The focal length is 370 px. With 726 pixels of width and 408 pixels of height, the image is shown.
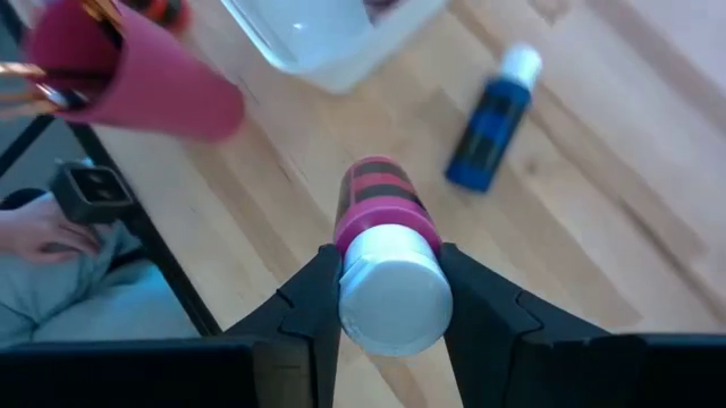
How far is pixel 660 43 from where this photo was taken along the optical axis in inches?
9.77

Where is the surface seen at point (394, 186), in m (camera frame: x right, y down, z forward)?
(0.011, -0.005, 0.131)

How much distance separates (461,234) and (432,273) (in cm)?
20.1

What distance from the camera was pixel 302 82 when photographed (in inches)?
12.29

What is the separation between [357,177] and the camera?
0.486 ft

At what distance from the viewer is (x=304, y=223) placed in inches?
12.18

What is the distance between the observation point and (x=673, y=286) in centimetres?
24.3

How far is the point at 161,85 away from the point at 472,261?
0.714ft

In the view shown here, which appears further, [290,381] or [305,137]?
[305,137]

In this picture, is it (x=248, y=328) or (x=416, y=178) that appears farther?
(x=416, y=178)

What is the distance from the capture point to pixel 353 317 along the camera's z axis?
0.290 ft

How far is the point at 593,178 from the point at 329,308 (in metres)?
0.251

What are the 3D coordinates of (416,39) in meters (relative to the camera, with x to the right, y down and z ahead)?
(0.043, -0.127, 0.289)

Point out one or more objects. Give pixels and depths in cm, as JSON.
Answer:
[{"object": "pink paint bottle", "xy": [383, 204], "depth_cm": 11.0}, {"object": "white cap", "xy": [391, 297], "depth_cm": 8.7}]

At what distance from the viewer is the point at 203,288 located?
0.332 metres

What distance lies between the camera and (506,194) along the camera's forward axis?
10.66 inches

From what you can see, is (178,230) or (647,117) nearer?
(647,117)

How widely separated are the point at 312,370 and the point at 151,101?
0.727 feet
